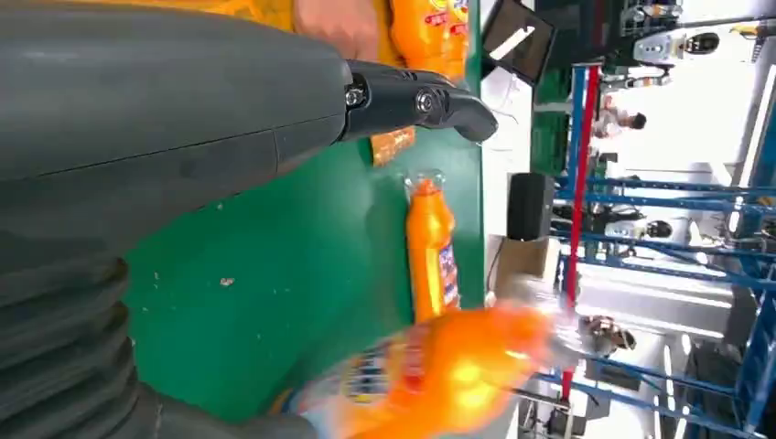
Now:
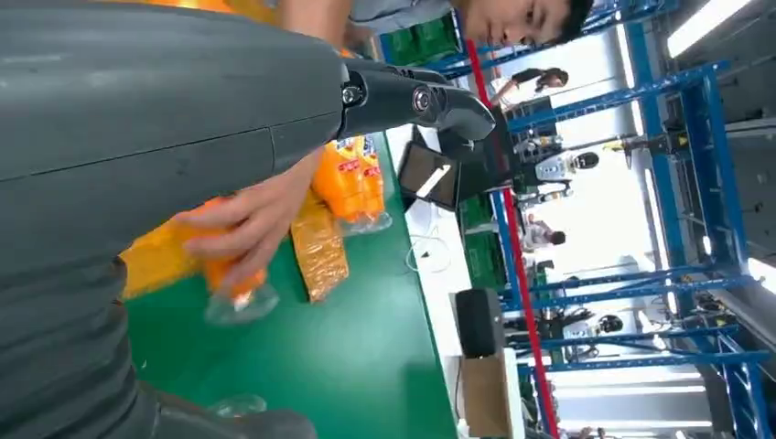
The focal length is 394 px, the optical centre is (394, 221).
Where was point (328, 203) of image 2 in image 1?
[406, 60]
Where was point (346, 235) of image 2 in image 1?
hidden
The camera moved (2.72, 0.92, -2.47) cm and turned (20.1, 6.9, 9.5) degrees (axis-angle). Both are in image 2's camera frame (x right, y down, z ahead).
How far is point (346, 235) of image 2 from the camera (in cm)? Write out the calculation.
Match in image 1: hidden, so can't triangulate
Estimated depth ≈ 66.1 cm
